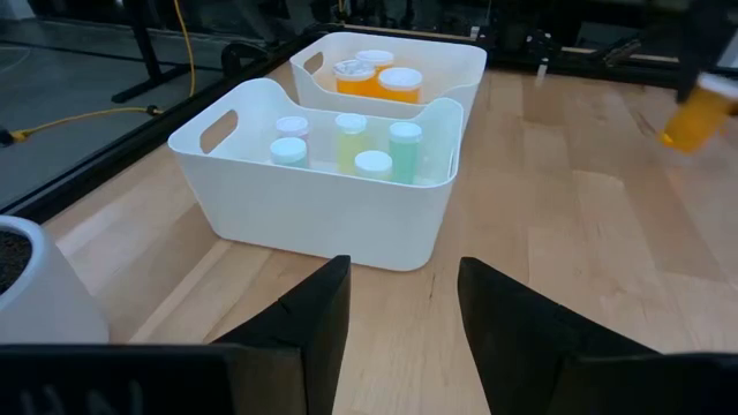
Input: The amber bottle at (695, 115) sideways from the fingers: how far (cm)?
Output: Right 30.0cm
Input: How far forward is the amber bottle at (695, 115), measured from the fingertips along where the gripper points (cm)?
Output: Around 27.0cm
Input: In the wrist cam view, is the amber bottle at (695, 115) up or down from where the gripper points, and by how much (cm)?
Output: Up 2.0cm
